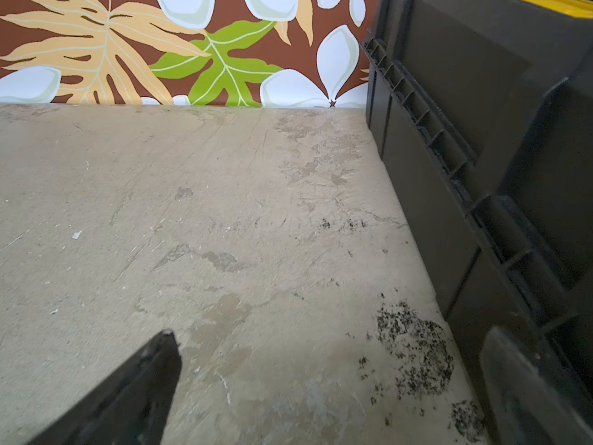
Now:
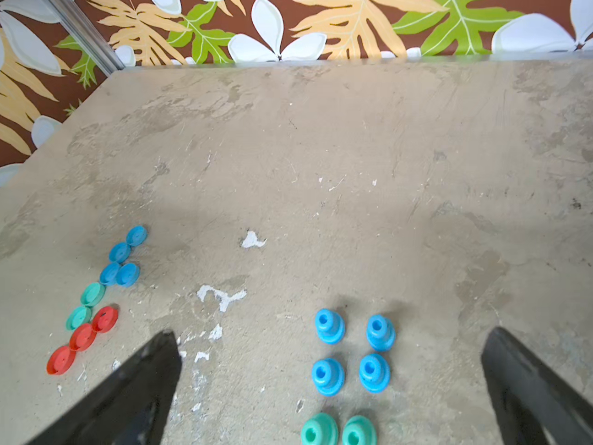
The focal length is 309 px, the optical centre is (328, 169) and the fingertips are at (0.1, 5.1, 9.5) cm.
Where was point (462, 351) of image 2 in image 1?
out of view
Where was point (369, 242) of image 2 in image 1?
[32, 328]
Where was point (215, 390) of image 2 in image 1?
out of view
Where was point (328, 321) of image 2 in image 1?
out of view
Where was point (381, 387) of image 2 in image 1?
out of view
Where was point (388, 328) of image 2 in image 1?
out of view
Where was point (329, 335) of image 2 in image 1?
out of view
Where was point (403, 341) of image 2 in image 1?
out of view
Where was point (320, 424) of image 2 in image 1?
out of view
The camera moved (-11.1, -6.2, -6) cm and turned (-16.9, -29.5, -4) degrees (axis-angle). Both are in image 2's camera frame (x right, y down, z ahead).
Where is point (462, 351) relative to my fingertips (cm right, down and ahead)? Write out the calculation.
In image 1: out of view, so can't triangulate
Depth ≈ 26.2 cm
Right of the camera ≈ 11.3 cm
Down from the camera ≈ 14.4 cm
Offset = (right, down, depth) − fingertips = (11.3, 14.4, 26.2) − (0.1, 5.1, 9.5) = (11.2, 9.3, 16.7) cm
Would closing now pinch that exact spot? no
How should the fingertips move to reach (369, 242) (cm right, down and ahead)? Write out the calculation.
In image 1: (32, 328)
Lens distortion: small
With the camera's turn undone = (32, 328) rotated by (16.9, 29.5, 4) degrees = (256, 190)
Disparity in x = 256 − 369 = -113 px
Pixels from centre = 256 − 328 = -72 px
Depth = (focal length × move right − pixels from centre × move ahead) ÷ disparity = (309 × (-11.1) − (-72) × (-6)) ÷ (-113) = (-3429.9 − 432) ÷ (-113) = -3861.9 ÷ (-113) = 34.2 cm
Right of the camera ≈ 4.5 cm
Down from the camera ≈ 7.5 cm
Offset = (right, down, depth) − fingertips = (4.5, 7.5, 34.2) − (0.1, 5.1, 9.5) = (4.4, 2.4, 24.7) cm
Would closing now pinch that exact spot? no
